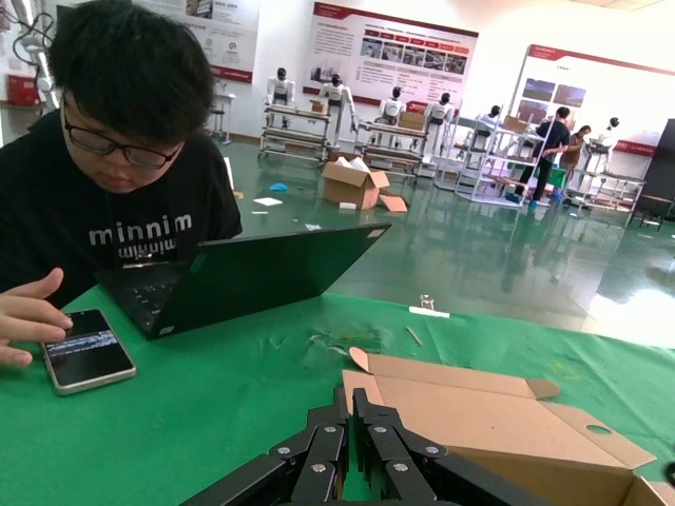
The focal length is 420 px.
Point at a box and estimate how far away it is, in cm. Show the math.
Pixel: (345, 183)
Endpoints: (324, 179), (378, 192)
Size in pixels = √((378 - 324)² + (192 - 179)²) = 56 px
True size ≈ 58.7 cm
Depth = focal length · true size / size in pixels = 420 · 58.7 / 56 = 440.2 cm
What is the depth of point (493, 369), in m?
0.633
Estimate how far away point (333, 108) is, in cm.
563.6
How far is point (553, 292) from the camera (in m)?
3.123
